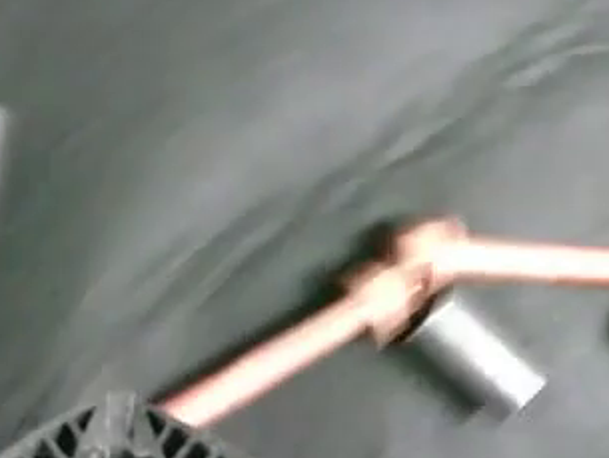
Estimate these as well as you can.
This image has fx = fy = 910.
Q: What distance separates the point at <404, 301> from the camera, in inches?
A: Its depth is about 8 in.
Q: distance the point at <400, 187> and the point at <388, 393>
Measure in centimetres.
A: I get 5 cm.
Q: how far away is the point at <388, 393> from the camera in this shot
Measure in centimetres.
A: Approximately 22 cm.
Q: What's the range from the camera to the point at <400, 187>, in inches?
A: Around 9 in.
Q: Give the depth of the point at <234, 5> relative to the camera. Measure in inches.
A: Depth: 9 in.
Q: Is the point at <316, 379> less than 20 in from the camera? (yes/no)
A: yes
